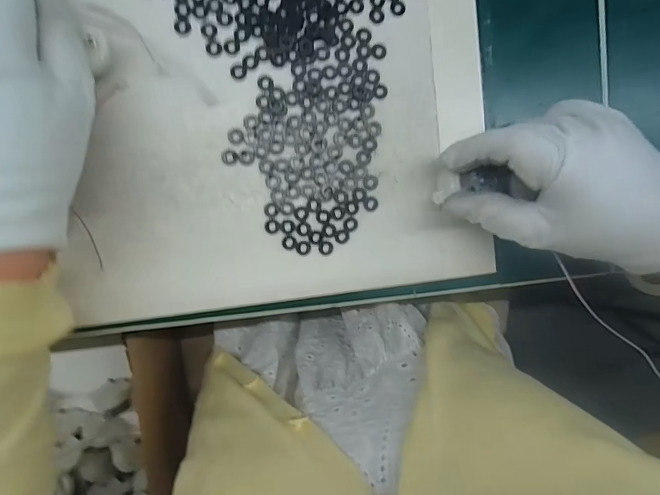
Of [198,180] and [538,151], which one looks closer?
[538,151]

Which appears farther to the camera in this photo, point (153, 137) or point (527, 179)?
point (153, 137)

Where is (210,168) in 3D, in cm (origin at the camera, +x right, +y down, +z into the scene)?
(-7.9, -5.2, 25.7)

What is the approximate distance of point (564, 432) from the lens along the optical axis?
0.640ft

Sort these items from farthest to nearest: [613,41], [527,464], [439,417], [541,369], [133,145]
[541,369] → [613,41] → [133,145] → [439,417] → [527,464]

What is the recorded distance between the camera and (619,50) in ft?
0.94

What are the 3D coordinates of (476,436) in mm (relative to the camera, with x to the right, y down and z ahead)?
(75, 97, 200)

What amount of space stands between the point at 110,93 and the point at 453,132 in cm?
22.7

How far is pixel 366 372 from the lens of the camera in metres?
0.28

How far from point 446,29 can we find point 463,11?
0.057 feet

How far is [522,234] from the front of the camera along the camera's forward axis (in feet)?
0.78

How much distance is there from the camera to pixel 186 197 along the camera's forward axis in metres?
0.26

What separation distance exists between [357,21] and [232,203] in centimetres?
14.8

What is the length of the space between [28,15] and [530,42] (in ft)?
1.01

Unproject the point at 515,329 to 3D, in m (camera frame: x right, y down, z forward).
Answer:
(0.254, 0.111, 0.536)

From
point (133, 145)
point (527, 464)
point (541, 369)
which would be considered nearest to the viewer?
point (527, 464)

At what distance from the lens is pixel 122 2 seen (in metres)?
0.24

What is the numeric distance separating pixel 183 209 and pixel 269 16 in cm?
13.8

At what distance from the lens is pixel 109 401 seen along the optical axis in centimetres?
38.5

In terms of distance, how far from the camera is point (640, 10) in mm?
286

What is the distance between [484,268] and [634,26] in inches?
8.14

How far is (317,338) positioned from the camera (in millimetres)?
347
